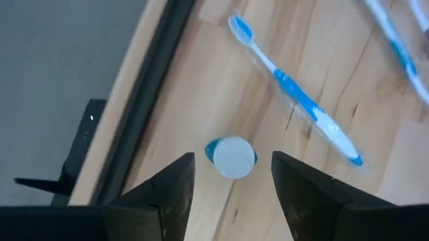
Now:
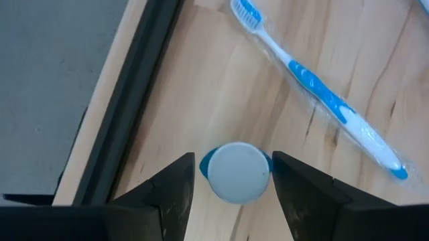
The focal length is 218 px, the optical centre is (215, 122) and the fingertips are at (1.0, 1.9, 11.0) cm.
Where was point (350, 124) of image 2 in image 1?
[320, 121]
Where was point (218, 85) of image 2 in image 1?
[216, 87]
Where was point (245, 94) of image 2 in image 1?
[238, 95]
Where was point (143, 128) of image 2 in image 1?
[154, 120]
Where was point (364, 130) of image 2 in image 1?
[331, 127]
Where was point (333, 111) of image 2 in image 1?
[307, 111]
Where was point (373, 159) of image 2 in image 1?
[336, 150]
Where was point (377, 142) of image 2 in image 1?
[341, 136]
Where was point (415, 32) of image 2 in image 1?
[376, 49]
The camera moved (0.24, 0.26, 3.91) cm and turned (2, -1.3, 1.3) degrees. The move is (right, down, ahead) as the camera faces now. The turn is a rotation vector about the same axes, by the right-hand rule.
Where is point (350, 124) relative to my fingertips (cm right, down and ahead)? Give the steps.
In image 1: (320, 121)
Lens distortion: small
Corrected for the turn = (320, 121) rotated by (-2, 1.3, -1.3) degrees = (326, 126)
Disparity in x = 326 − 350 = -24 px
Pixels from centre = 326 − 215 = 111 px
Depth = (focal length × move right − pixels from centre × move ahead) ÷ disparity = (218 × 0.24 − 111 × 3.91) ÷ (-24) = (52.32 − 434.01) ÷ (-24) = -381.69 ÷ (-24) = 15.9 cm
Right of the camera = (x − centre x) × depth ÷ focal length = (350 − 215) × 15.9 ÷ 218 = 9.8 cm
Down from the camera = (y − centre y) × depth ÷ focal length = (124 − 122) × 15.9 ÷ 218 = 0.1 cm
From the fingertips = (right, down, depth) − fingertips = (9.8, 0.1, 15.9) − (1.0, 1.9, 11.0) = (8.8, -1.8, 4.9) cm
Between the fingers? no
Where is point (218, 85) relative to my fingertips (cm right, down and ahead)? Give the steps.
In image 1: (216, 87)
Lens distortion: small
Corrected for the turn = (216, 87) rotated by (-2, 1.3, -1.3) degrees = (220, 95)
Disparity in y = 95 − 85 = 10 px
Pixels from centre = 95 − 122 = -27 px
Depth = (focal length × move down − pixels from centre × move ahead) ÷ disparity = (218 × 0.26 − (-27) × 3.91) ÷ 10 = (56.68 − (-105.57)) ÷ 10 = 162.25 ÷ 10 = 16.2 cm
Right of the camera = (x − centre x) × depth ÷ focal length = (218 − 215) × 16.2 ÷ 218 = 0.2 cm
Down from the camera = (y − centre y) × depth ÷ focal length = (85 − 122) × 16.2 ÷ 218 = -2.7 cm
From the fingertips = (right, down, depth) − fingertips = (0.2, -2.7, 16.2) − (1.0, 1.9, 11.0) = (-0.8, -4.6, 5.2) cm
Between the fingers? no
